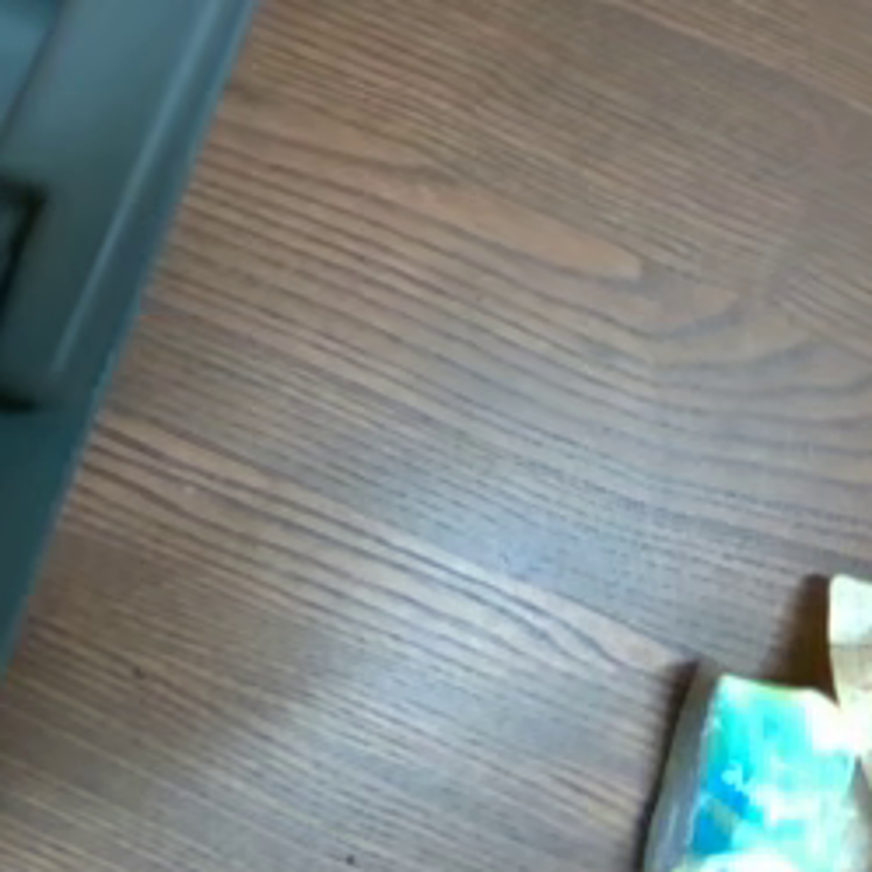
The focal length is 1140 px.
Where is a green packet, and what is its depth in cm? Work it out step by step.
Location: (751, 817)
Endpoints: (662, 776), (845, 825)
Size in pixels = √((845 - 662)² + (825 - 776)²) = 189 px
Physical size ≈ 5.7 cm
Distance = focal length × physical size / size in pixels = 1140 × 5.7 / 189 = 34.4 cm
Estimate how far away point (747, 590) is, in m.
0.394
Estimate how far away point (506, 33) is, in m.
0.412
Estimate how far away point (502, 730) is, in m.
0.378
